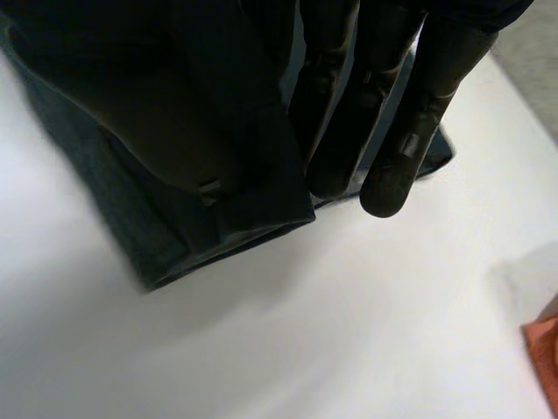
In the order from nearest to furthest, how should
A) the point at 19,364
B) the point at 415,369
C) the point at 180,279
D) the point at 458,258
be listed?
1. the point at 19,364
2. the point at 180,279
3. the point at 415,369
4. the point at 458,258

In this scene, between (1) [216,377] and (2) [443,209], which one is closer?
(1) [216,377]

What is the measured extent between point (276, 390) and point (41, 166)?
6.53 inches

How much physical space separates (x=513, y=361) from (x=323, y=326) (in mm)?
186

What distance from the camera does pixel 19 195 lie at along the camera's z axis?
161mm

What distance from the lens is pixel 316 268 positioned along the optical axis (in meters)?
0.225

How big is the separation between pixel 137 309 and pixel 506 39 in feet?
2.359

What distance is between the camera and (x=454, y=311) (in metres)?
0.272

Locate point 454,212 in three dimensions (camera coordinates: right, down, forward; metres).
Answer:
(0.167, 0.003, 0.330)

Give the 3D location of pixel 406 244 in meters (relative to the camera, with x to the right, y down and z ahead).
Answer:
(0.103, 0.028, 0.278)

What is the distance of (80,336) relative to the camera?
0.153 metres

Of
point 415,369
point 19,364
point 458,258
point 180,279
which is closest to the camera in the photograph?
point 19,364

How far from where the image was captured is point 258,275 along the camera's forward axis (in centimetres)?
20.3

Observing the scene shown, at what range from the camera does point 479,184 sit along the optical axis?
378 mm

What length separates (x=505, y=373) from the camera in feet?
0.885

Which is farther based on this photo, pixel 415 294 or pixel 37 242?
pixel 415 294

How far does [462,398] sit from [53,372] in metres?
0.249

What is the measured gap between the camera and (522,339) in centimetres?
29.8

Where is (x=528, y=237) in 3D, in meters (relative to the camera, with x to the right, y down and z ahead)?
(0.277, 0.032, 0.382)

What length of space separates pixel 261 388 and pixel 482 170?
0.353m

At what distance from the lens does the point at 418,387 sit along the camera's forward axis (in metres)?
0.225

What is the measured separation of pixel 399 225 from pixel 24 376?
0.838 ft

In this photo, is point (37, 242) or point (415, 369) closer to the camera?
point (37, 242)
